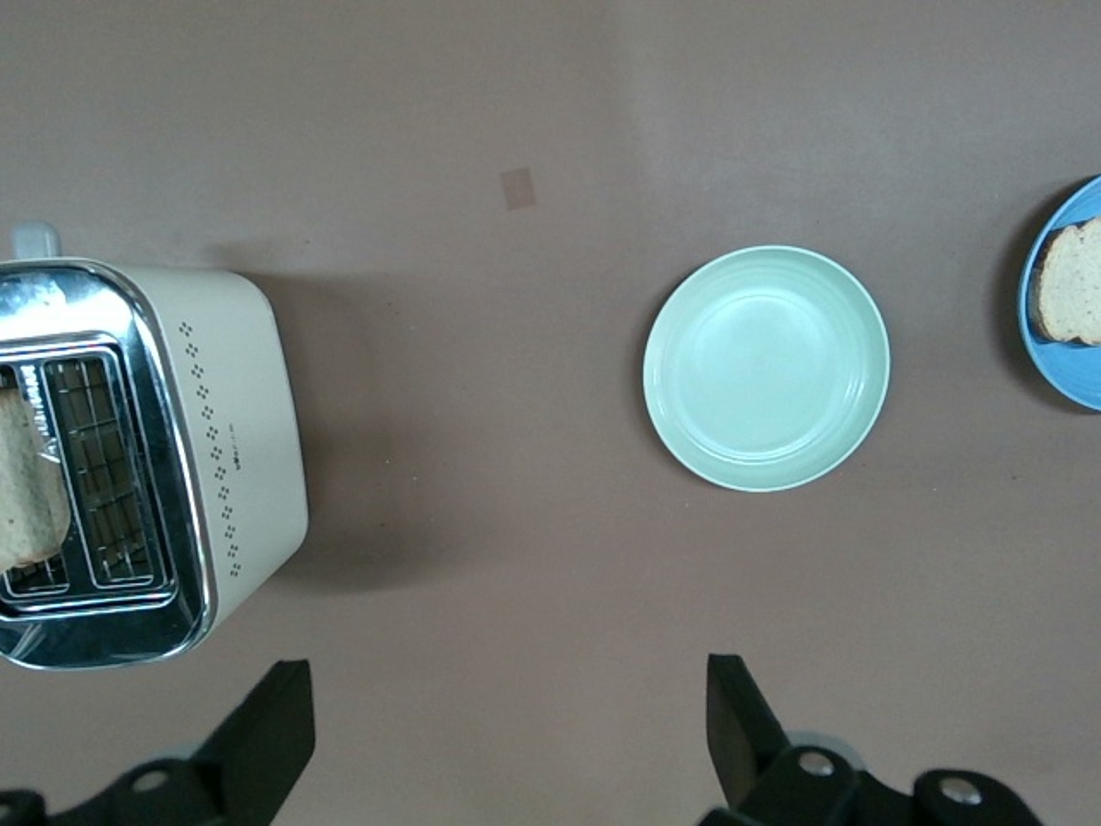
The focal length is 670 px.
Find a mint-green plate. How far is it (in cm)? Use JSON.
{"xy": [766, 369], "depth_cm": 55.2}
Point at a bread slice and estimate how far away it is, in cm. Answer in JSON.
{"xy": [1064, 302], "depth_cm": 52.8}
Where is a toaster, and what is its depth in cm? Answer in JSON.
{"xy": [147, 370], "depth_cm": 37.8}
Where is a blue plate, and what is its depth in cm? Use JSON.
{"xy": [1069, 365], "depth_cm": 54.5}
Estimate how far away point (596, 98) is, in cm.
52.1
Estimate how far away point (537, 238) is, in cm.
54.0
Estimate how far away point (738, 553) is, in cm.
58.8
